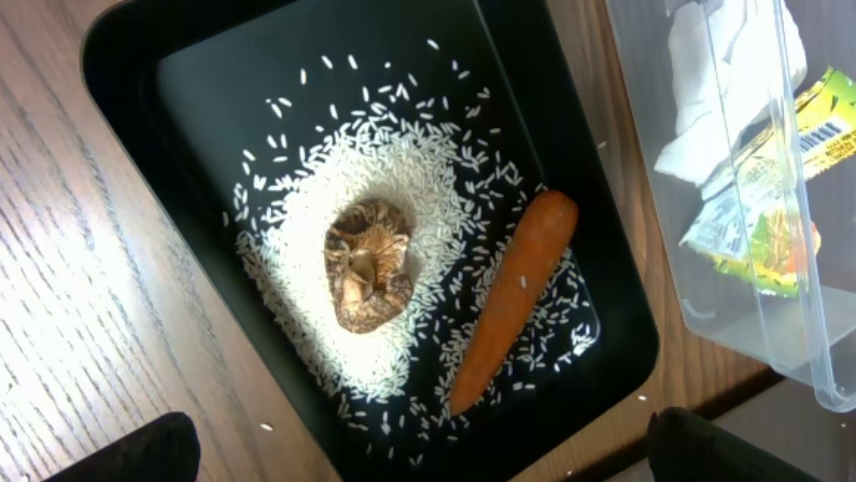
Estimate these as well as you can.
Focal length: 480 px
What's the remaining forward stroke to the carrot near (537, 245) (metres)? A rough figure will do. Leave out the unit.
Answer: 0.16
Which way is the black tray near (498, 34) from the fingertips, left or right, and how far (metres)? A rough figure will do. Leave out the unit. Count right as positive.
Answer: +0.04
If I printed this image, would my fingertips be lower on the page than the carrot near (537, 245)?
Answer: yes
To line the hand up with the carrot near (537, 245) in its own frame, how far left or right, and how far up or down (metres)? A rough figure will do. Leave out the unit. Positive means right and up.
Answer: (+0.06, -0.03)
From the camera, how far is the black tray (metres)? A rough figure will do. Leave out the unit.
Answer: 0.25
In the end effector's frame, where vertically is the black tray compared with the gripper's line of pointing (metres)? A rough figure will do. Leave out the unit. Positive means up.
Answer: +0.07
